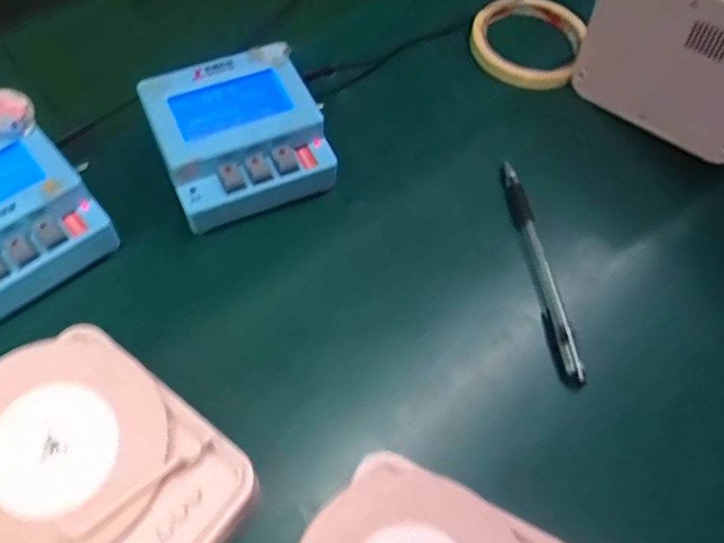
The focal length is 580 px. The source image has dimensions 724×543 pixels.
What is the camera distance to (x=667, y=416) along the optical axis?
40.1 centimetres

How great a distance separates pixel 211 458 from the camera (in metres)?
0.259

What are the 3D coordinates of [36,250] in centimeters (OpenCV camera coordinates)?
(-18.6, -1.2, 31.6)

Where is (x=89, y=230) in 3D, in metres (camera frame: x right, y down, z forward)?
(-0.161, -0.024, 0.328)

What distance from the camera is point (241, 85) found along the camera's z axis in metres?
0.377

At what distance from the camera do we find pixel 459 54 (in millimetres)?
483

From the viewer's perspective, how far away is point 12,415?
0.256 metres

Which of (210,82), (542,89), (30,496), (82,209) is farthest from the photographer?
(542,89)

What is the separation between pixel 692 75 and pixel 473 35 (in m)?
0.158

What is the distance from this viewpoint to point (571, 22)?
0.489 m

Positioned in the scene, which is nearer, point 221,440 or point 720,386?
point 221,440

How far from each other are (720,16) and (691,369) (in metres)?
0.219

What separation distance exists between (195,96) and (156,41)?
208 millimetres

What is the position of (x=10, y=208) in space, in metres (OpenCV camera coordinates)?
(-0.197, -0.035, 0.309)

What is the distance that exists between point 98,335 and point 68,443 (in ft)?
0.179

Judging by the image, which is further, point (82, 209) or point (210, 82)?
point (210, 82)

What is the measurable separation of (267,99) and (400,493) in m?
0.250

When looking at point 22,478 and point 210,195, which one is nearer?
point 22,478

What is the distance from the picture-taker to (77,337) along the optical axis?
0.912 ft

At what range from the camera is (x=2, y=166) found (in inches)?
12.96

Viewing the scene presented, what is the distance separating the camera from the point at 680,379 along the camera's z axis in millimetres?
403

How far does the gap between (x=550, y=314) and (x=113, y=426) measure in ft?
0.838

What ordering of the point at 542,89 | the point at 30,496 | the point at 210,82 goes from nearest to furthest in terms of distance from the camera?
the point at 30,496
the point at 210,82
the point at 542,89
